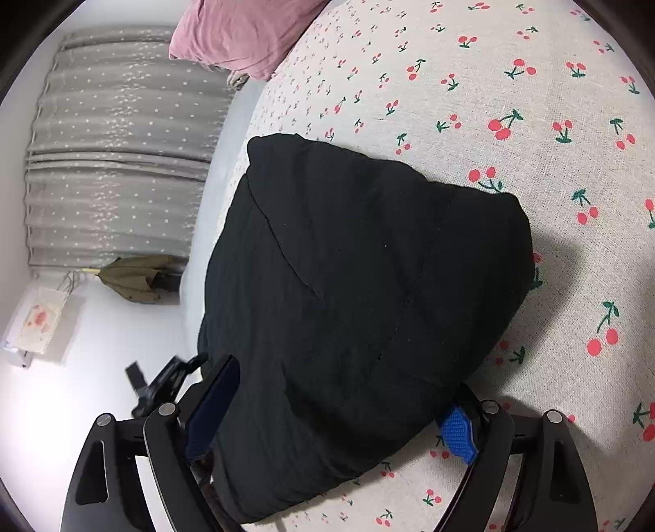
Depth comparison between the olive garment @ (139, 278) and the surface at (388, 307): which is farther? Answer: olive garment @ (139, 278)
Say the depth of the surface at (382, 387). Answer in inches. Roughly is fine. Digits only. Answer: 3
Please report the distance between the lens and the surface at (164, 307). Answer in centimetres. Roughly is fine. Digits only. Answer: 221
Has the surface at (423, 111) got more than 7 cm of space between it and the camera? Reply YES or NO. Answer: YES
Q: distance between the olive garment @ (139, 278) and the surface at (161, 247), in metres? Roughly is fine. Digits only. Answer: 0.43
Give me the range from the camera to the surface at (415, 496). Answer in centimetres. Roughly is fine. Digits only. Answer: 9
